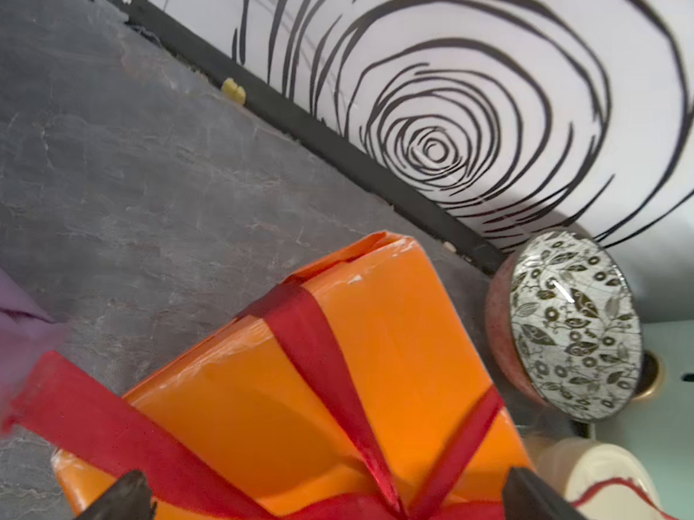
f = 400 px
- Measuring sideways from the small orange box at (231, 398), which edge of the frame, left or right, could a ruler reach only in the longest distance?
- right
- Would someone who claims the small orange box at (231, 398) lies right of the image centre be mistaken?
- yes
